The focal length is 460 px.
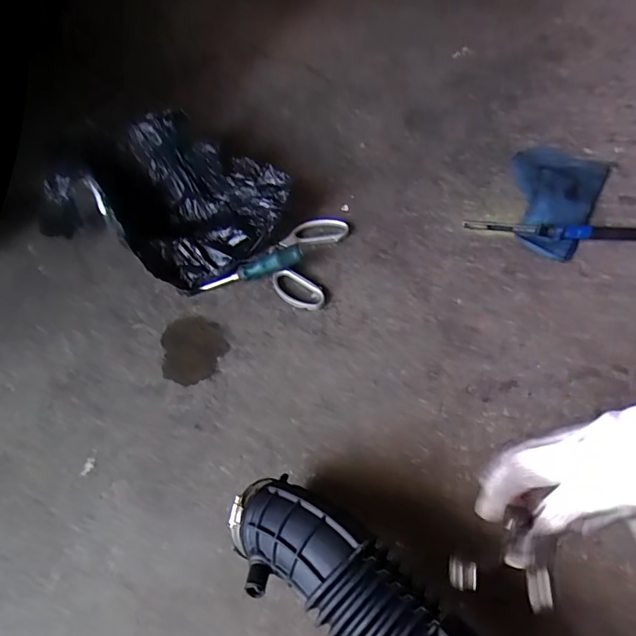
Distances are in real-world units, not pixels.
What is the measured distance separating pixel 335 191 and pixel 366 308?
10.52 inches

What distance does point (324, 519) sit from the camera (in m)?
0.397

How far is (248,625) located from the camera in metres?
0.443

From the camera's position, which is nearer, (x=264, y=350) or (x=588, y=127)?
(x=264, y=350)

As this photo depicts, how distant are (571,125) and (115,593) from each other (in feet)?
3.701

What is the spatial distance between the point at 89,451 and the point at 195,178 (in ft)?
1.563

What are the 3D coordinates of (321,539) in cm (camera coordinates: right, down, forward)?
(0.3, 18.5, 38.6)

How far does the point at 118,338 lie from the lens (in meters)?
0.657

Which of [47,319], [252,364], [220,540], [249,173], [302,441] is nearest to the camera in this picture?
[220,540]

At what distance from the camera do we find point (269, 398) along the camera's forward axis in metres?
0.581

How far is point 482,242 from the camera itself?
28.63 inches

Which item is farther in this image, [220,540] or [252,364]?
[252,364]

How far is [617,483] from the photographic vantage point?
306 millimetres

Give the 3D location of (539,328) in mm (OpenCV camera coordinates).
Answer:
(294, 15, 617)

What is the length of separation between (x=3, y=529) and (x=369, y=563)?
41.6cm

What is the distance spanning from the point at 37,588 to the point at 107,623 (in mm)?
90

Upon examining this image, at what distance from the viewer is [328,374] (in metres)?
0.596

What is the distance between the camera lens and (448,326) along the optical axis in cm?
63.0

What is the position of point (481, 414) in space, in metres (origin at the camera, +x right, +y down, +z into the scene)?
(0.194, 0.114, 0.550)

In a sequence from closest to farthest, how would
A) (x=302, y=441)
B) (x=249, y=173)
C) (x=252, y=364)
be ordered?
(x=302, y=441) → (x=252, y=364) → (x=249, y=173)

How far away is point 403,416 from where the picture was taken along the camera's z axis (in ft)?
1.816

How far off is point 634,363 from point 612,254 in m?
0.195

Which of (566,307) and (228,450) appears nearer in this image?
(228,450)
